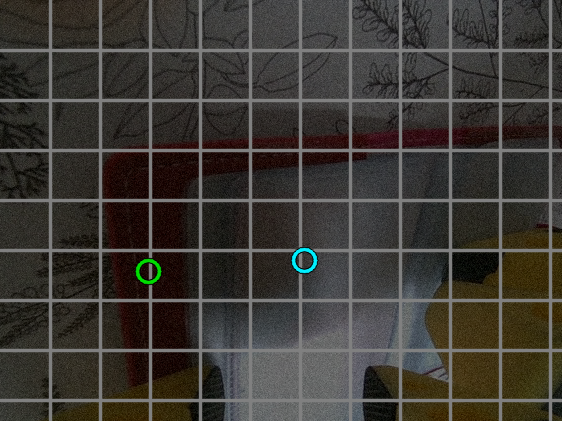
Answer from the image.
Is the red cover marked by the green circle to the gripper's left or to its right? left
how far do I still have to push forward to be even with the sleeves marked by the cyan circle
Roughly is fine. 12 mm
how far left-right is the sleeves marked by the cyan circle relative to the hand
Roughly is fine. 2 mm to the right
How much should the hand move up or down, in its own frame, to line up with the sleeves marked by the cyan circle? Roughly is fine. 27 mm up
